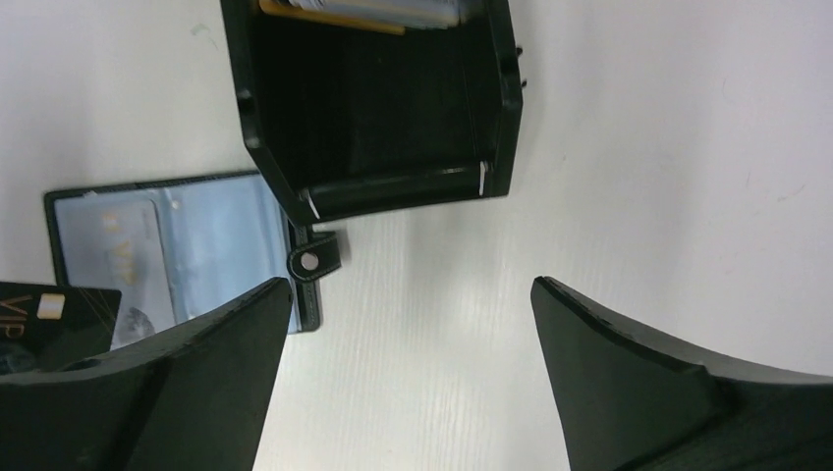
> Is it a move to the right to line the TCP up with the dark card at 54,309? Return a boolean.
false
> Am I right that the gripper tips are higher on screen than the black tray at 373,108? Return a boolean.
false
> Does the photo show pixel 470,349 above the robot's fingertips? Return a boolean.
false
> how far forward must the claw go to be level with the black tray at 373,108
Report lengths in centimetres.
about 13.8 centimetres
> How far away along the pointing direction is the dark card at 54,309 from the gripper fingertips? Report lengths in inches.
about 0.8 inches
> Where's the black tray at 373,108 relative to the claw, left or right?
left
